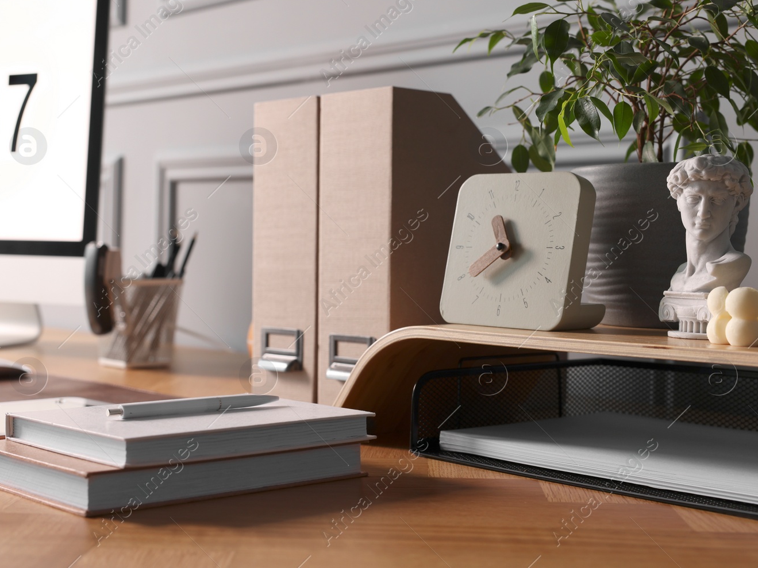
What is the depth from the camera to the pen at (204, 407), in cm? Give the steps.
Opposite edges: (107, 412), (279, 398)
Physical size parallel to the image plane ~ 12.4 cm
Size in pixels = sqrt((279 - 107)**2 + (412 - 398)**2) = 173 px
Focal length ~ 800 px
Distance from the camera = focal length * physical size / size in pixels = 800 * 12.4 / 173 = 57.3 cm
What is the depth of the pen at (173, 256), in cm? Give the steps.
Opposite edges: (176, 231), (169, 277)
Physical size parallel to the image plane ~ 7.8 cm
Size in pixels = sqrt((176 - 169)**2 + (277 - 231)**2) = 47 px
Distance from the camera = focal length * physical size / size in pixels = 800 * 7.8 / 47 = 132.8 cm
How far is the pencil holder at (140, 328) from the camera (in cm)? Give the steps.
Opposite edges: (140, 279), (140, 368)
Physical size parallel to the image plane ~ 13.8 cm
Size in pixels = 368 - 279 = 89 px
Distance from the camera = focal length * physical size / size in pixels = 800 * 13.8 / 89 = 124.0 cm
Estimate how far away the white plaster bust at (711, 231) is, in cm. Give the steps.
Opposite edges: (706, 154), (709, 292)
Physical size parallel to the image plane ~ 10.8 cm
Size in pixels = sqrt((709 - 706)**2 + (292 - 154)**2) = 138 px
Distance from the camera = focal length * physical size / size in pixels = 800 * 10.8 / 138 = 62.6 cm
